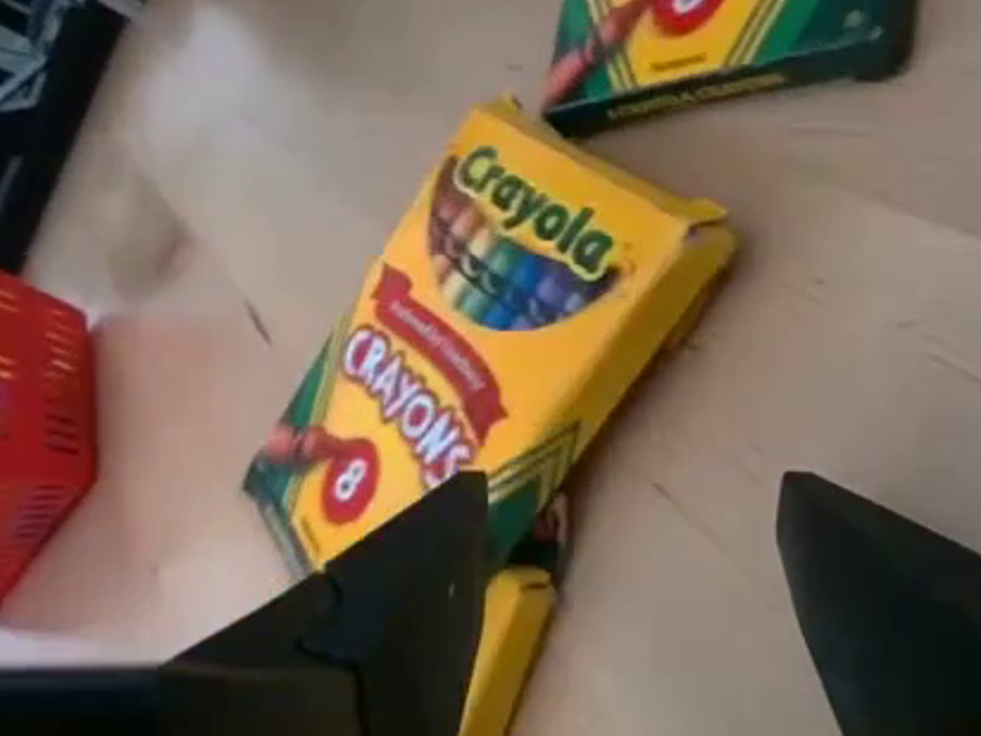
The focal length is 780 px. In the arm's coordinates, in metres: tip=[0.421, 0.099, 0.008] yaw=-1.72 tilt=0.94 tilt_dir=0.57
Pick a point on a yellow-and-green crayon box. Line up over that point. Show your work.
Yellow-and-green crayon box: pixel (544, 272)
Where the gripper would land: (730, 520)
Error right in the picture: about -0.026 m
Error up in the picture: about 0.046 m
Picture right, in the arm's axes = (cos(yaw), sin(yaw)) = (cos(-1.72), sin(-1.72)) = (-0.149, -0.989)
Picture up, in the arm's axes = (-sin(yaw), cos(yaw)) = (0.989, -0.149)
Move = error right * picture right + error up * picture up = -0.026 * (-0.149, -0.989) + 0.046 * (0.989, -0.149) = (0.049, 0.019) m
Goal = tip + move = (0.421, 0.099) + (0.049, 0.019) = (0.470, 0.118) m
Distance to move = sqrt(0.049^2 + 0.019^2) = 0.053 m
Lined up before moving (within 0.02 m)? 0.053 >= 0.02, so no
